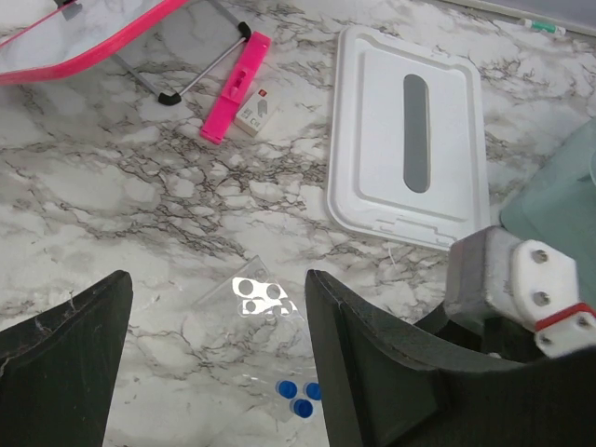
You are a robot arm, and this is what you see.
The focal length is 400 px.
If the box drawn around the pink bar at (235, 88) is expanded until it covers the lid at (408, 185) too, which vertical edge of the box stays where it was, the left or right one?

Left

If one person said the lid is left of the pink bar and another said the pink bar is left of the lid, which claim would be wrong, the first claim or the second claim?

The first claim

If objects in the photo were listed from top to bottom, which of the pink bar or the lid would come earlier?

The pink bar

